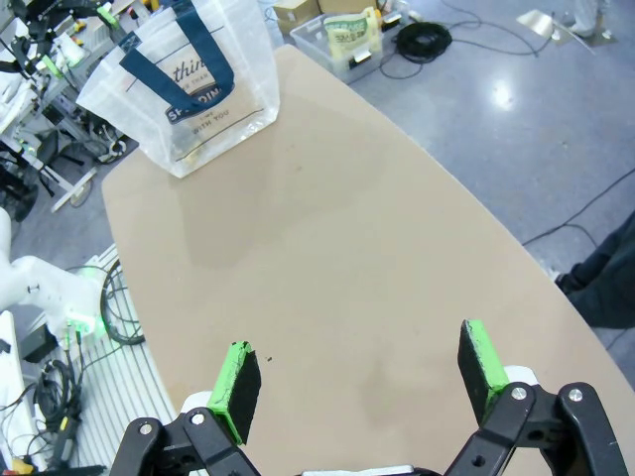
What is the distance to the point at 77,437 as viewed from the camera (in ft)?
2.165

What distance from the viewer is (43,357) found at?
37.47 inches

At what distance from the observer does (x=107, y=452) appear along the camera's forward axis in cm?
62.2

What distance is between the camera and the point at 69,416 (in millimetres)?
666
